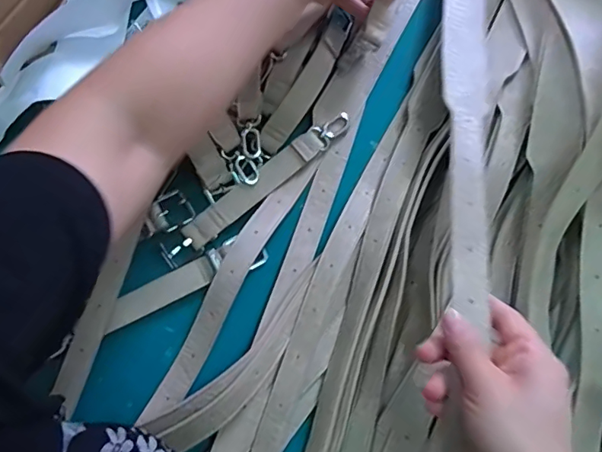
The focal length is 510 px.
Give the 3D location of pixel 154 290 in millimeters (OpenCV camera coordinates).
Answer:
(-130, 57, 445)

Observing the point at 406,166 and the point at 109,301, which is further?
the point at 406,166

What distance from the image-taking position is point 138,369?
0.434m

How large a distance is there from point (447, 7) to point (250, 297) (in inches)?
13.05

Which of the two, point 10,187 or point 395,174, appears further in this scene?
point 395,174

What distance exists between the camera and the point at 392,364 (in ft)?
1.451

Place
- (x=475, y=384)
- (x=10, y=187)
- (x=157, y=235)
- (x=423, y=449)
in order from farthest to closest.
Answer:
(x=157, y=235), (x=423, y=449), (x=475, y=384), (x=10, y=187)

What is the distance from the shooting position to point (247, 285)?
1.506 ft

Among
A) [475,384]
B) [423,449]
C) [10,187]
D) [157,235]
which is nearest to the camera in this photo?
[10,187]

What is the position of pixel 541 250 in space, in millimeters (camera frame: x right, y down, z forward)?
(186, 18, 421)

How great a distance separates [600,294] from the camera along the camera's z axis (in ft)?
1.365

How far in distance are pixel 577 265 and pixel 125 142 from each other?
0.352 meters

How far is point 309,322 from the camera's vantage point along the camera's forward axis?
0.431m

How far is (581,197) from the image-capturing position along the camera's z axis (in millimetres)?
418

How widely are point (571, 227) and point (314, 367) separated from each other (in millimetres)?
232

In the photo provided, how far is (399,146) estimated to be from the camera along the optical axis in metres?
0.481

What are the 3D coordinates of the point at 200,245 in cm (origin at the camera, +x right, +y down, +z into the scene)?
(-9.1, 1.7, 45.2)

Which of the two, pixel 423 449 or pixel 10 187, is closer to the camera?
pixel 10 187

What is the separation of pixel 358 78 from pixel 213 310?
0.860 feet

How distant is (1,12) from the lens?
0.443 metres

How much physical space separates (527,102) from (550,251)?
133 millimetres

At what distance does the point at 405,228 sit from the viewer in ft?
1.454
